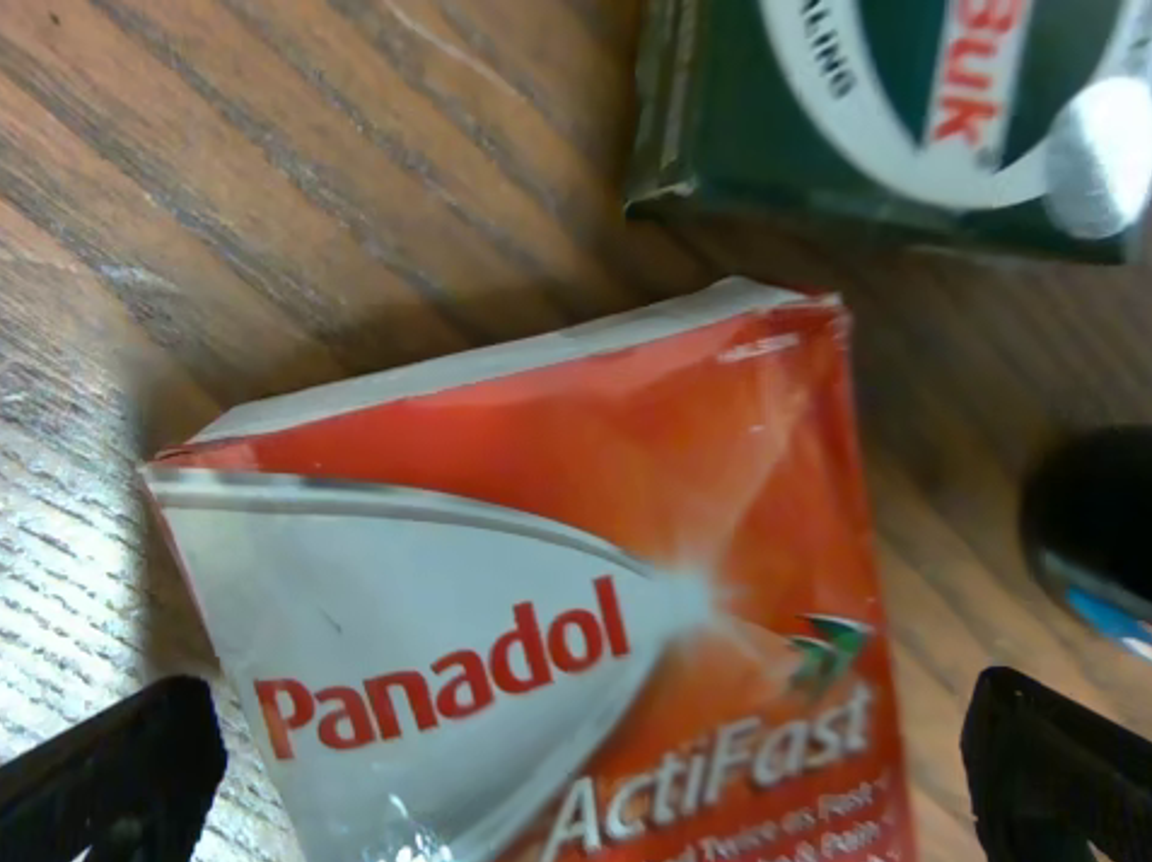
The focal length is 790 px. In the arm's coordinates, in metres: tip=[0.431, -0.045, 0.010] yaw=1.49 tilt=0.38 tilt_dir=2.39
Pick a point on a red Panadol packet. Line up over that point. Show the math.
Red Panadol packet: pixel (522, 539)
Going straight down, the gripper lands at: (567, 713)
Gap right in the picture ≈ -0.008 m
Gap up in the picture ≈ 0.026 m
Picture right, in the arm's axes = (cos(yaw), sin(yaw)) = (cos(1.49), sin(1.49)) = (0.081, 0.997)
Picture up, in the arm's axes = (-sin(yaw), cos(yaw)) = (-0.997, 0.081)
Move = gap right × picture right + gap up × picture up = -0.008 × (0.081, 0.997) + 0.026 × (-0.997, 0.081) = (-0.027, -0.006) m
Target = tip + move = (0.431, -0.045) + (-0.027, -0.006) = (0.404, -0.051) m
Distance to move = √((-0.027)² + (-0.006)²) = 0.028 m
Lined up already (within 0.02 m)? 0.028 ≥ 0.02, so no
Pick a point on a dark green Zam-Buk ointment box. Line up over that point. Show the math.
Dark green Zam-Buk ointment box: pixel (923, 121)
Going straight down, the gripper lands at: (567, 713)
Gap right in the picture ≈ 0.039 m
Gap up in the picture ≈ 0.069 m
Picture right, in the arm's axes = (cos(yaw), sin(yaw)) = (cos(1.49), sin(1.49)) = (0.081, 0.997)
Picture up, in the arm's axes = (-sin(yaw), cos(yaw)) = (-0.997, 0.081)
Move = gap right × picture right + gap up × picture up = 0.039 × (0.081, 0.997) + 0.069 × (-0.997, 0.081) = (-0.066, 0.044) m
Target = tip + move = (0.431, -0.045) + (-0.066, 0.044) = (0.365, -0.001) m
Distance to move = √((-0.066)² + 0.044²) = 0.079 m
Lined up already (within 0.02 m)? 0.079 ≥ 0.02, so no
